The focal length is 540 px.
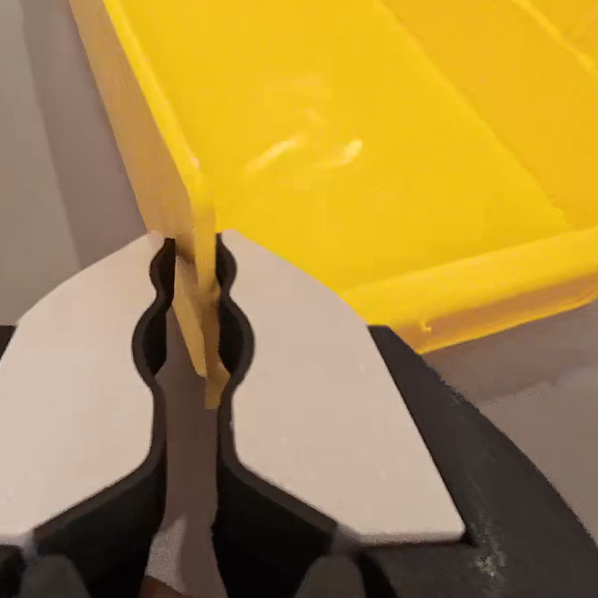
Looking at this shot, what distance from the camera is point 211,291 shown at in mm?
125

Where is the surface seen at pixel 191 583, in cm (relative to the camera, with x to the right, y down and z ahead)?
(-3.2, 8.0, 15.3)

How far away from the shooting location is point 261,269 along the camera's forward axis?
0.110 m

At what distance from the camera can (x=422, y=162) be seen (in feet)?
0.881

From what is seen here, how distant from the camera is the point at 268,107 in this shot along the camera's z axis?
263mm

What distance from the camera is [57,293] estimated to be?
9.5cm

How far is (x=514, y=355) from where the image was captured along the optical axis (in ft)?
0.738

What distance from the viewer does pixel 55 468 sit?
6.6cm

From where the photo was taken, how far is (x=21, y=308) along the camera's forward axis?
0.178 metres

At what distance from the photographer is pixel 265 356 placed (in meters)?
0.089
